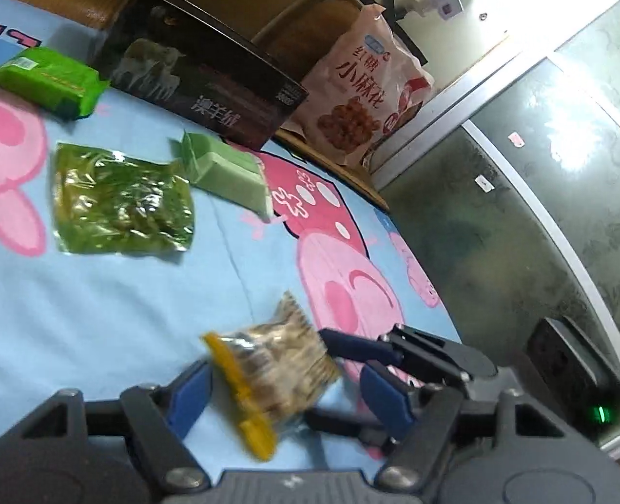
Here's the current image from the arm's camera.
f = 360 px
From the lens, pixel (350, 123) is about 526 mm away.
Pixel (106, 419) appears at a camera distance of 77 mm.
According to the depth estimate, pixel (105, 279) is 140 mm from the camera.
